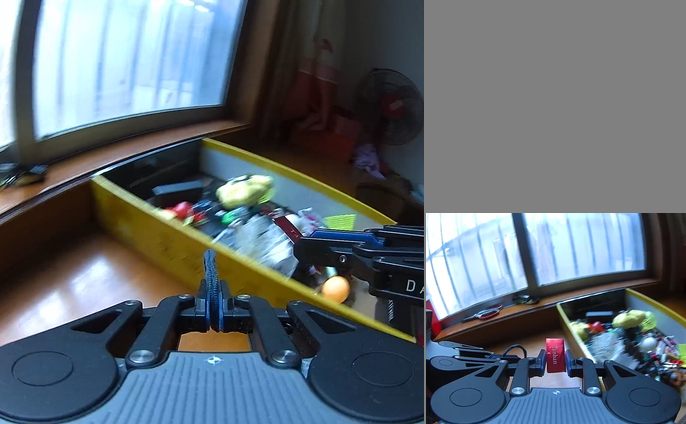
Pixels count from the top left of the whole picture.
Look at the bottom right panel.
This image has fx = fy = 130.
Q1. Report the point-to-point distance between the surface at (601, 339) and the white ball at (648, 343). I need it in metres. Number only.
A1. 0.132

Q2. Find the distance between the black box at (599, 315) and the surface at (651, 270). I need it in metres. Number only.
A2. 0.591

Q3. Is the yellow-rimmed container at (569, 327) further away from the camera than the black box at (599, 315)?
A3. No

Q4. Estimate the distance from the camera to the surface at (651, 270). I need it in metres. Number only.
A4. 0.612

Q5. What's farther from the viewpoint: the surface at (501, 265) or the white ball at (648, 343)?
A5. surface at (501, 265)

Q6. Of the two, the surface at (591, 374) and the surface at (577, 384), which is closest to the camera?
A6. surface at (591, 374)

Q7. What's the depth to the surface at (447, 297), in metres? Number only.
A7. 0.575

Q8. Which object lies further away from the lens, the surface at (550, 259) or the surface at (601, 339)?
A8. surface at (550, 259)

